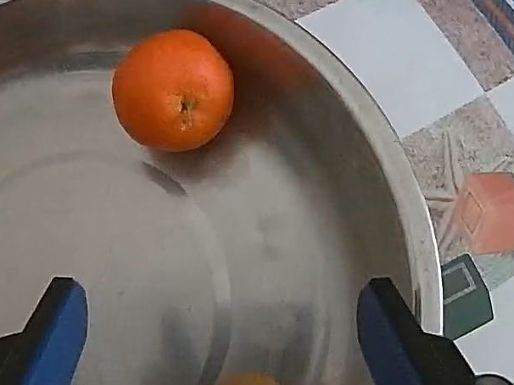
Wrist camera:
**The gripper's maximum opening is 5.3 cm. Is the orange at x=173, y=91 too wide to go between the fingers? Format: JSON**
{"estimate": false}

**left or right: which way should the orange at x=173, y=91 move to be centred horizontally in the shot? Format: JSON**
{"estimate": "right"}

